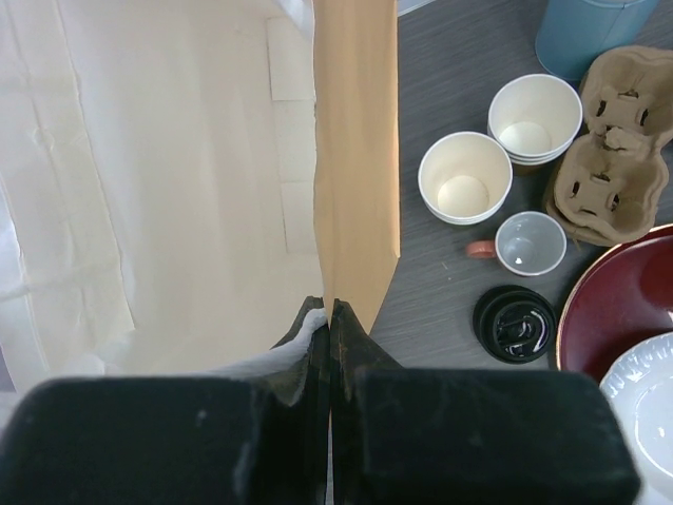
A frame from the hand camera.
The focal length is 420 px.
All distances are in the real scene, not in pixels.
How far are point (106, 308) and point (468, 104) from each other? That's roughly 0.494 m.
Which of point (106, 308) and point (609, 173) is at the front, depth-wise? point (106, 308)
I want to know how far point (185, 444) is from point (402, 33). Close to 0.668 m.
